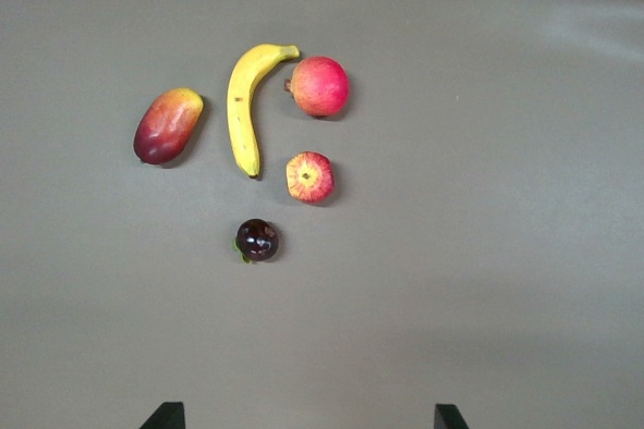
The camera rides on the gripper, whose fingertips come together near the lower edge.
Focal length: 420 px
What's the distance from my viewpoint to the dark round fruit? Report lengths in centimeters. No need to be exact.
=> 59 centimeters
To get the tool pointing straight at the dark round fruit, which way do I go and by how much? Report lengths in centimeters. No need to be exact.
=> 10 centimeters left and 6 centimeters up
